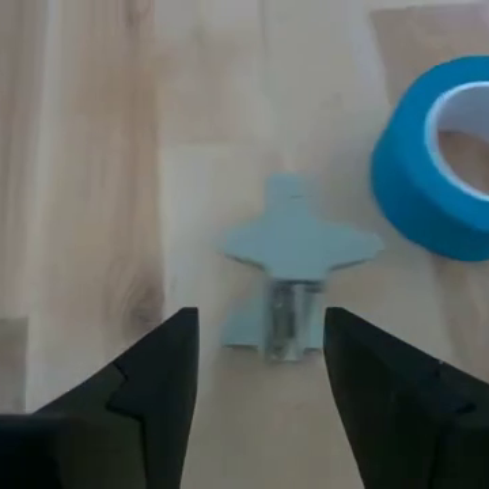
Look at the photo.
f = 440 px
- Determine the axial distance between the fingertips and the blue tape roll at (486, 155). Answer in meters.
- 0.062 m.
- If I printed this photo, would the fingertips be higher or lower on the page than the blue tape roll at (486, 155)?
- Lower.
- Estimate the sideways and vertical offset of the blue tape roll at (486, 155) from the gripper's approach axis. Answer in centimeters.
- Right 8.4 cm / up 3.3 cm.
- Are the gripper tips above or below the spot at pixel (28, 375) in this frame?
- Above.
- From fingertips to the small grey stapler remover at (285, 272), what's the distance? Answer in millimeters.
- 17 mm.
